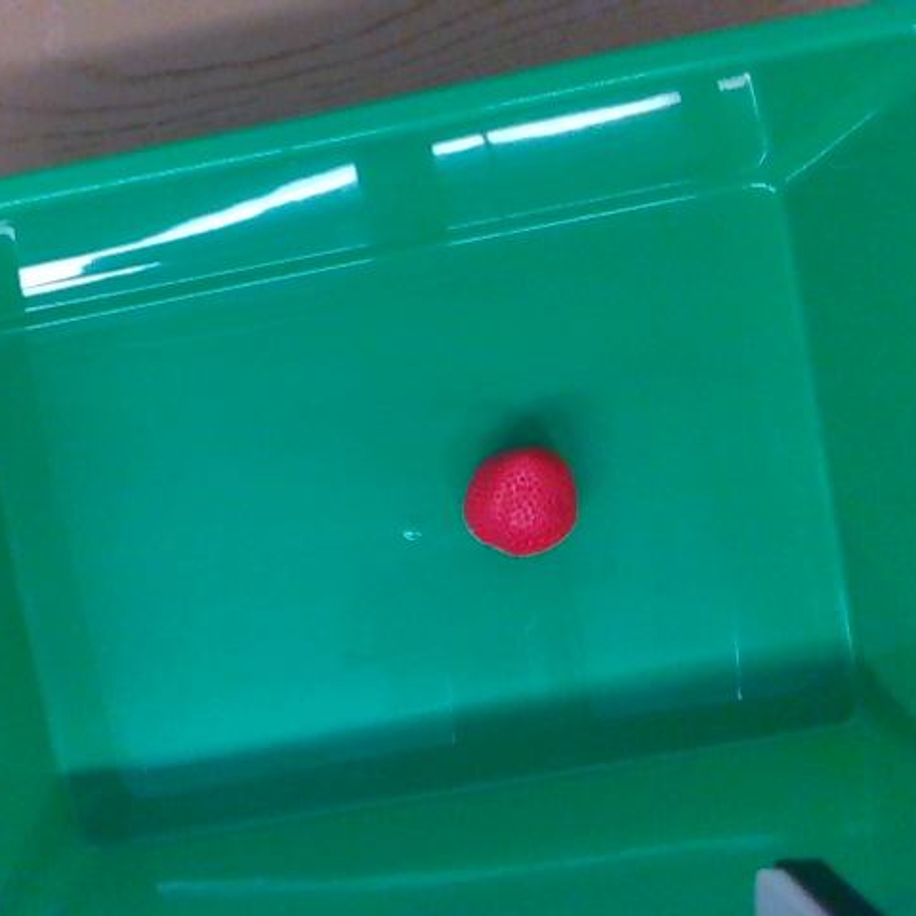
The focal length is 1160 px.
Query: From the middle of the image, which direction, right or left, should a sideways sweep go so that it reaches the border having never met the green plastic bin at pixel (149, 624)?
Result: right
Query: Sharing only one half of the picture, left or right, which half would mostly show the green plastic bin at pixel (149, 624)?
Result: left
